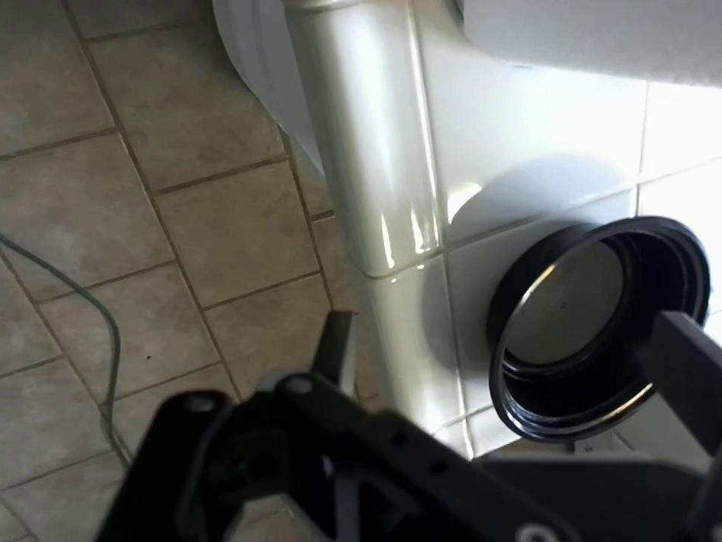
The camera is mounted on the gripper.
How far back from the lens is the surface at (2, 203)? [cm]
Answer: 111.3
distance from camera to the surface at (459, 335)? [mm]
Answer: 391
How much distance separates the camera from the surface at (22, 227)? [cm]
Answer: 114.3
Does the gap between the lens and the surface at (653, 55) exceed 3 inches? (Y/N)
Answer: Y
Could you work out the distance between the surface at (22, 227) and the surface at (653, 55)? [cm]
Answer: 122.6
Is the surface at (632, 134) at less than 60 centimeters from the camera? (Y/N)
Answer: Y
